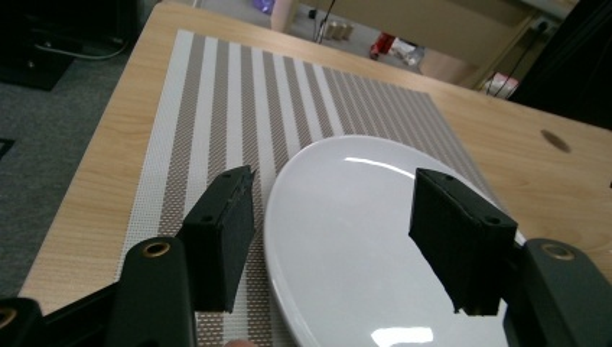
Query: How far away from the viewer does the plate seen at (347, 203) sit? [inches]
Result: It's about 8.7 inches away.
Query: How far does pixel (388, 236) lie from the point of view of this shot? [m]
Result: About 0.216 meters.
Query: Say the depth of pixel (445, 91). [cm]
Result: 42.8 centimeters, roughly.
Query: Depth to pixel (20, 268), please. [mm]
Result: 677 millimeters, roughly.
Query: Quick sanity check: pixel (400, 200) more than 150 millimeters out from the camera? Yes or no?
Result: yes
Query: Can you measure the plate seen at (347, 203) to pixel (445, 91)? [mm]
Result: Around 294 millimeters, point to point.
